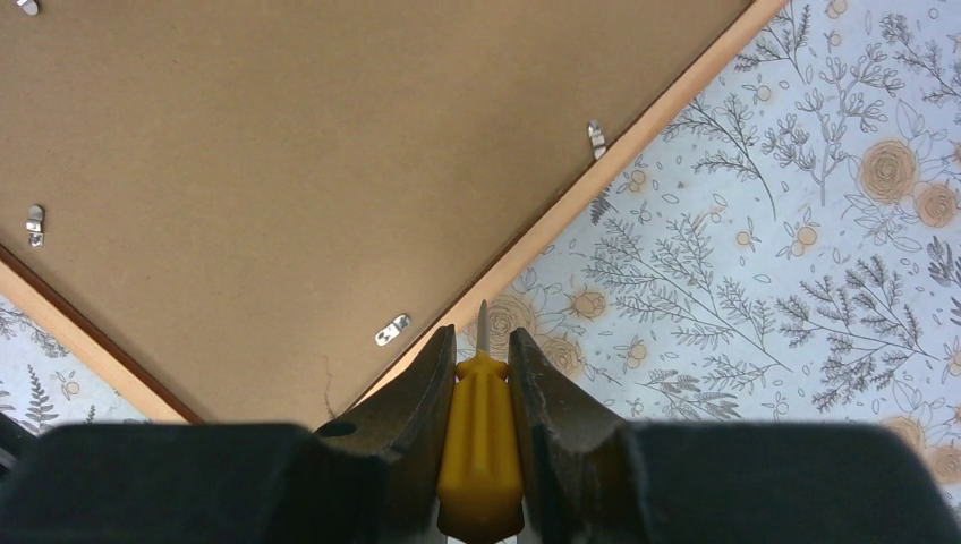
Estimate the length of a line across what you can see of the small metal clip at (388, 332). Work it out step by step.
Actual size ≈ 2.5 cm
Endpoints: (376, 343), (408, 316)
Apparent size = sqrt((408 - 376)^2 + (343 - 316)^2) = 42 px
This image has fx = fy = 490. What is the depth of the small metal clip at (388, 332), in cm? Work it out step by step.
Depth = focal length * actual size / apparent size = 490 * 2.5 / 42 = 29.2 cm
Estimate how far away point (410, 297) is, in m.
0.291
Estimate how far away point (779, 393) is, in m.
0.319
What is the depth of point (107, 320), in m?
0.282
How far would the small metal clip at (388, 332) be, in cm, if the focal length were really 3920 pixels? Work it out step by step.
Depth = focal length * actual size / apparent size = 3920 * 2.5 / 42 = 233.3 cm
